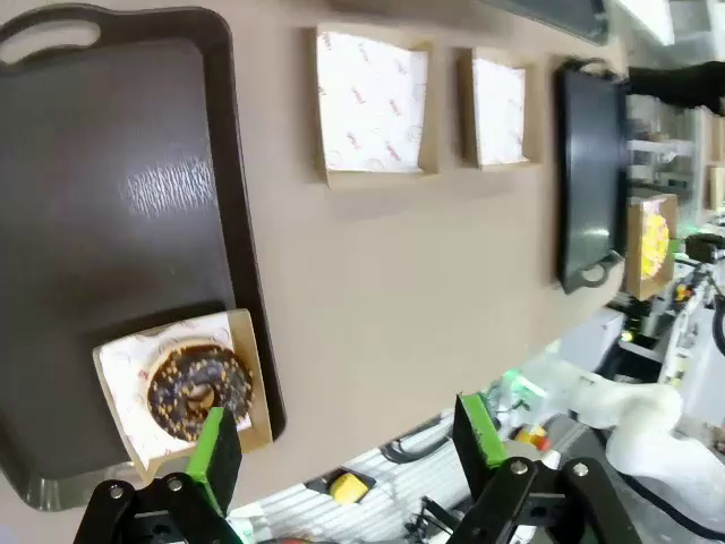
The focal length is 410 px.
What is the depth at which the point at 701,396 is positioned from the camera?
182.3cm

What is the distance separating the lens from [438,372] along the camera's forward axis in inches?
20.94

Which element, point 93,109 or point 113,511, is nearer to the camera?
point 113,511

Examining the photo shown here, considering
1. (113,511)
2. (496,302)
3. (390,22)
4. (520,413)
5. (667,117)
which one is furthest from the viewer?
(667,117)

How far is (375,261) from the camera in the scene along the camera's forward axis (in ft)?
1.399

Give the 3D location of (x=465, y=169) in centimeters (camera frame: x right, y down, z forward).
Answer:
(13.2, -13.3, 46.9)

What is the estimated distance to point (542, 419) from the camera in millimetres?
905

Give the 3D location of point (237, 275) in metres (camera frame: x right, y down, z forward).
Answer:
(-0.098, -0.004, 0.334)

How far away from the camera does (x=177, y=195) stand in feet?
0.968

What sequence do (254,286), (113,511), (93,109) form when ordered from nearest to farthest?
(113,511)
(93,109)
(254,286)

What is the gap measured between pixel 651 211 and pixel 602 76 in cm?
27.9

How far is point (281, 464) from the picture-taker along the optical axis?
42.3cm

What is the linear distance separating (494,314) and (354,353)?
243 mm

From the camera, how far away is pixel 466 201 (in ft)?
1.583

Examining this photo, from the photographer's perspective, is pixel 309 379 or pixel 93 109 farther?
pixel 309 379

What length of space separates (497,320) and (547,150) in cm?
27.1

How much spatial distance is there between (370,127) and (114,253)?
0.259 meters

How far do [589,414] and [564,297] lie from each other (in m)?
0.303

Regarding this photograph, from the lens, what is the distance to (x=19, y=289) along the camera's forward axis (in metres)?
0.238

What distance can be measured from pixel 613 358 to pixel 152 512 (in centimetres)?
256.6

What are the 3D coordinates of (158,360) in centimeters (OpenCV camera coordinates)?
(-15.3, 6.3, 29.1)

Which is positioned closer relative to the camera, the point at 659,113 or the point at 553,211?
the point at 553,211

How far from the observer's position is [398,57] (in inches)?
14.78
